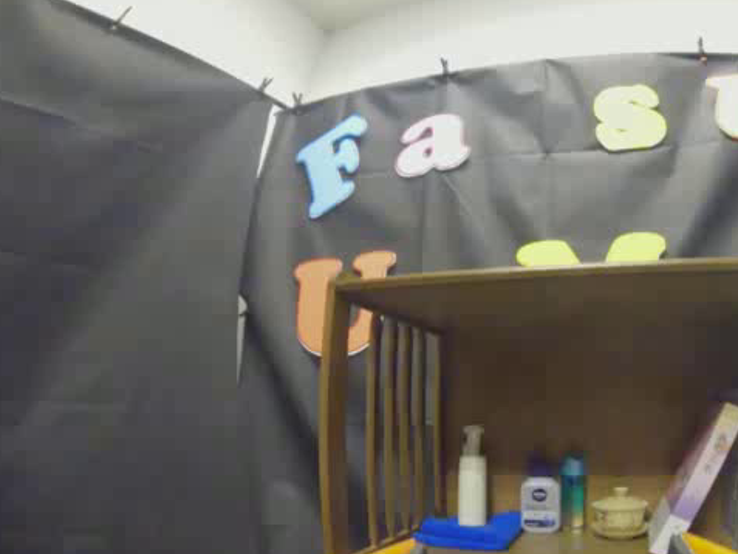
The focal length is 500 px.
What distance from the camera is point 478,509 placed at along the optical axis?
680 millimetres

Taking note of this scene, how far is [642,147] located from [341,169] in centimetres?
88.3

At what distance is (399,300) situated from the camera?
1.995ft

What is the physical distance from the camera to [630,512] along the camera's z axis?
54.0 centimetres

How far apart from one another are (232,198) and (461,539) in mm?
1272

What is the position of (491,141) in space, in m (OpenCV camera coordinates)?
(0.321, -0.452, 1.359)

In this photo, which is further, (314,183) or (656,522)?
(314,183)

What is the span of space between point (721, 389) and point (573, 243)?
23.91 inches

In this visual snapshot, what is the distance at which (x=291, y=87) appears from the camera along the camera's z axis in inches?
98.62

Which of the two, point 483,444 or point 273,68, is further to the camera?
point 273,68

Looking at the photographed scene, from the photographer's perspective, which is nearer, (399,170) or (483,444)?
(483,444)

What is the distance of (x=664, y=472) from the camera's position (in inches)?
23.51

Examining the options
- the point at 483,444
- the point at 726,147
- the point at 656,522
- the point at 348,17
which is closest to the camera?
the point at 656,522

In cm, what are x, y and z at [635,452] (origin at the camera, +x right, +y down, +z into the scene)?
(39.3, 30.7, 63.2)

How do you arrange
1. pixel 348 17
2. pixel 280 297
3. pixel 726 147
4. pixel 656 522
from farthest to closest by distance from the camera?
pixel 348 17 → pixel 280 297 → pixel 726 147 → pixel 656 522

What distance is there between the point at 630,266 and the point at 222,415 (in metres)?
1.170

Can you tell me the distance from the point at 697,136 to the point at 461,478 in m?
1.130

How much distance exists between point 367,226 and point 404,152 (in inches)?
11.59

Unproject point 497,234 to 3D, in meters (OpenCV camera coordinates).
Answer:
(0.319, -0.126, 1.230)

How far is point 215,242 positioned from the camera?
1424 millimetres

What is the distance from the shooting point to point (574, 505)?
0.631m

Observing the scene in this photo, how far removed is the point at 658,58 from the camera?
1.236 m

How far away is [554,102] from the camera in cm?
132.7
